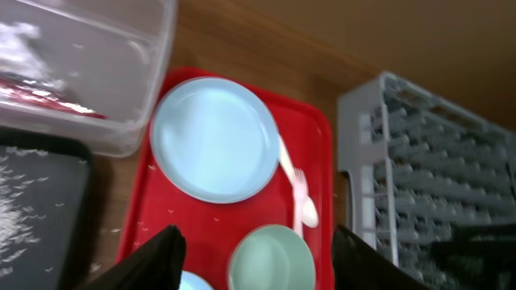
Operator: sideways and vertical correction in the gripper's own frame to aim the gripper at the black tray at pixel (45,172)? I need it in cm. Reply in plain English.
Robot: The alignment correction needed for the black tray at pixel (45,172) in gripper coordinates is 23.8 cm left and 8.2 cm down.
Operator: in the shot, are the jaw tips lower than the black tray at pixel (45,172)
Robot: Yes.
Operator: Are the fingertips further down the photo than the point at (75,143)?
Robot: Yes.
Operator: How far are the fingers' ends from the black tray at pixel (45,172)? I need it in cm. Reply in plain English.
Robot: The gap from the gripper tips to the black tray at pixel (45,172) is around 30.6 cm.
